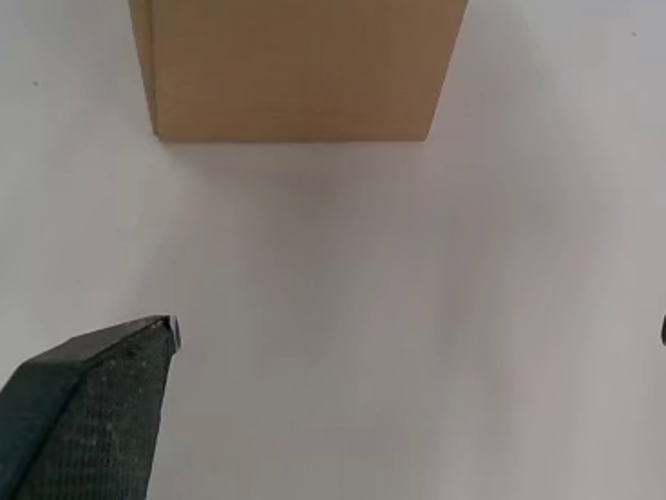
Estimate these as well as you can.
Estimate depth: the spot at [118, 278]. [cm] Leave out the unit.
19.4
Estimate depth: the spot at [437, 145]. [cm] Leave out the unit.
25.1
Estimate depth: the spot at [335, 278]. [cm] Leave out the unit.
20.4
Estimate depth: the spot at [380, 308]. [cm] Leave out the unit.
19.8
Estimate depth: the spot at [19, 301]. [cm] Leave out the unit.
18.6
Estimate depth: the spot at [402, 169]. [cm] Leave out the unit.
24.0
